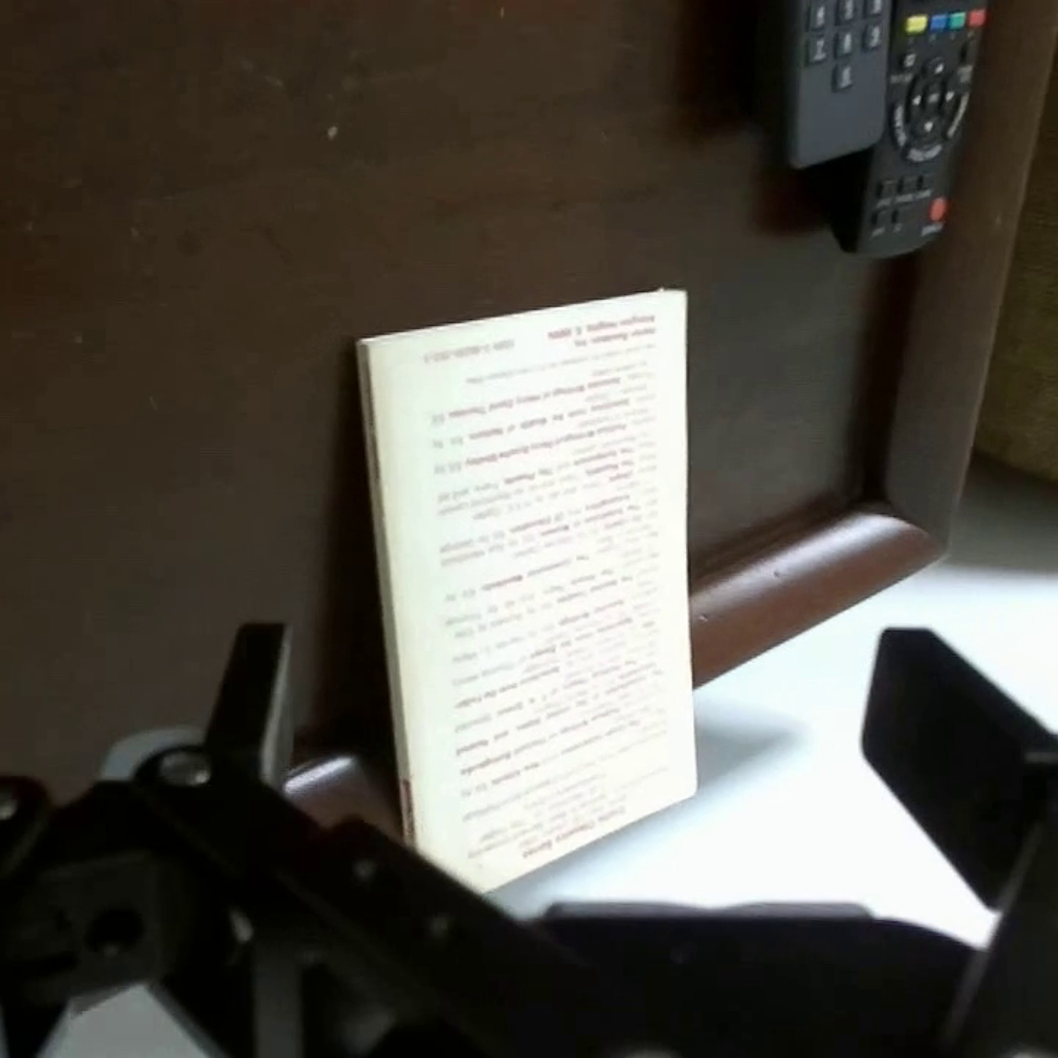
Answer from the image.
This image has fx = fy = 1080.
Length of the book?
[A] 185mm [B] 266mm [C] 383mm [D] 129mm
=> A
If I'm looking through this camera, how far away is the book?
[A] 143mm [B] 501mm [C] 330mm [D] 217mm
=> C
